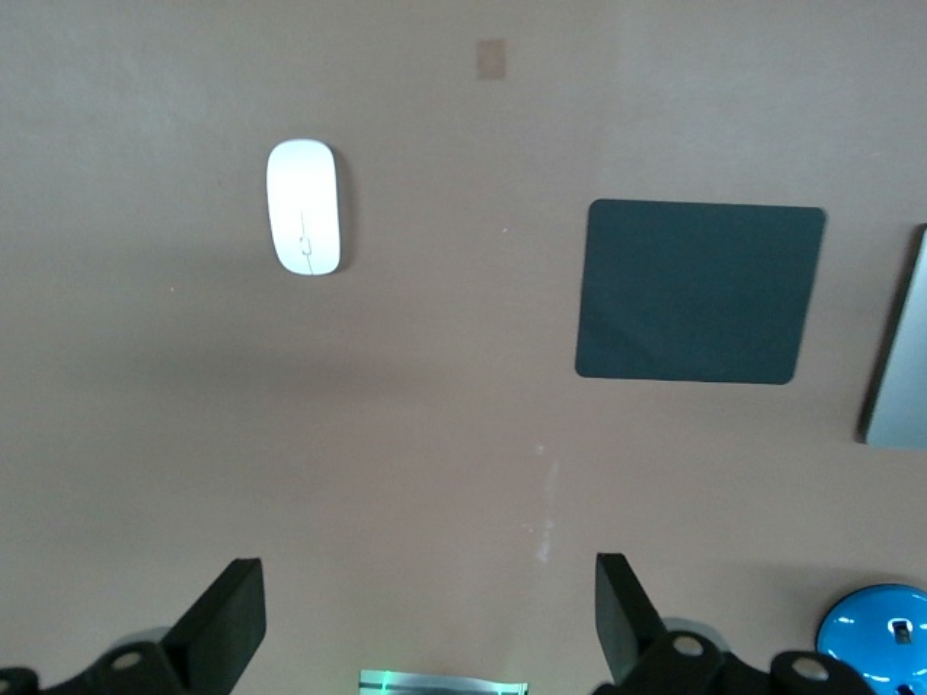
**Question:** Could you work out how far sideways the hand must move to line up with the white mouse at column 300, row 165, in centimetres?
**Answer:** Left 13.1 cm

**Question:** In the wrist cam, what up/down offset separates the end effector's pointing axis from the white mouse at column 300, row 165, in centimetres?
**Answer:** Up 19.3 cm

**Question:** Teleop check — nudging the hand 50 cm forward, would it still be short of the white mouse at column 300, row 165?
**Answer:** No

